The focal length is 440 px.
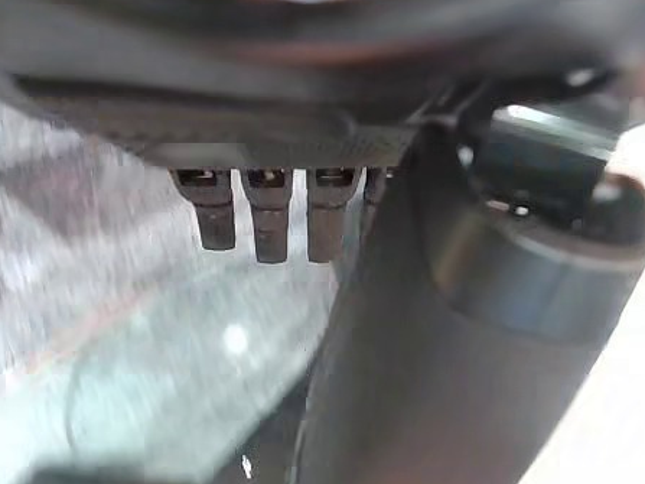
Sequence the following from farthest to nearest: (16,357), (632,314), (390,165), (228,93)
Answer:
(16,357), (632,314), (390,165), (228,93)

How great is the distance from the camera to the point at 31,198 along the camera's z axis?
21.09 inches

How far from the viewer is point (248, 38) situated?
2.01 inches

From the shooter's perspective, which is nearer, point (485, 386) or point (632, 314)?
point (485, 386)

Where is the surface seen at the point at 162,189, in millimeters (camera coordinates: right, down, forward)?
(-214, -68, 585)

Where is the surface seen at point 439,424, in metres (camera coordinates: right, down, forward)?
(0.018, 0.028, 0.066)

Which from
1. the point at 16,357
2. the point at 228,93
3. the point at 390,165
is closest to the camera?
the point at 228,93

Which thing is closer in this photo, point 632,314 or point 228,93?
point 228,93

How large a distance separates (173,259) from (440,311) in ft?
1.980

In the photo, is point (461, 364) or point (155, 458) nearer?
point (461, 364)

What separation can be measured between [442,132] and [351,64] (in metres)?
0.017

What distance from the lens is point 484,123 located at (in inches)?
2.28

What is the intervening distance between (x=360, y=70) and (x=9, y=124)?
58.9cm

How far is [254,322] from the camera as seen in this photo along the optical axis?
682mm

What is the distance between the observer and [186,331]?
0.649m

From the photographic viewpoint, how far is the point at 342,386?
0.255 ft

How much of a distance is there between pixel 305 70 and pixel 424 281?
31mm

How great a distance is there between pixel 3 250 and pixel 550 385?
64.8cm

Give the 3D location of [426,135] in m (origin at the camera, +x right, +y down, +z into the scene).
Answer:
(0.015, -0.015, 0.064)

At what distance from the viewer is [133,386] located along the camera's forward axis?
64.3 cm

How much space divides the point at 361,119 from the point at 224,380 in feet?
2.263

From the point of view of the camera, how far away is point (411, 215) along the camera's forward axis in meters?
0.062

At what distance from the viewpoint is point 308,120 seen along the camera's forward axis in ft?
0.222
